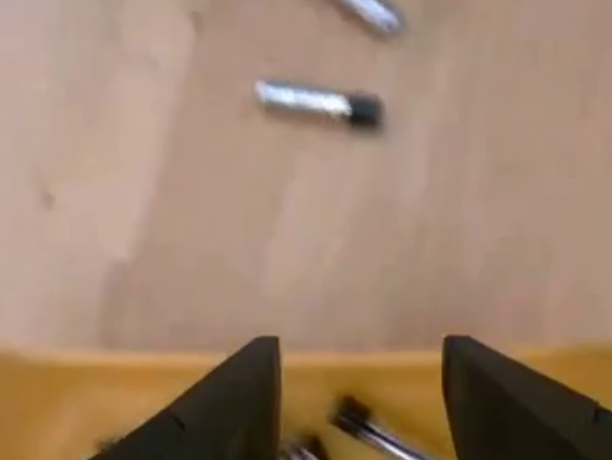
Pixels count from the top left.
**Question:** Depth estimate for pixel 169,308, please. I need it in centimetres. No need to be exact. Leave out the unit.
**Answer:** 21

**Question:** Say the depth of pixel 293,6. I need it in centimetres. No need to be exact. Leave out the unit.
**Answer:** 22

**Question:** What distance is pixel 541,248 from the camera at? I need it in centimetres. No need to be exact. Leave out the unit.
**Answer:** 20

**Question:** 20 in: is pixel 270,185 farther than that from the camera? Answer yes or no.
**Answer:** No.

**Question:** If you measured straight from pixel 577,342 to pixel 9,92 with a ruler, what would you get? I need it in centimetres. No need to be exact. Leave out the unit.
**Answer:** 23

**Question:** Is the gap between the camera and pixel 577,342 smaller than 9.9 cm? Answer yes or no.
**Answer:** No.

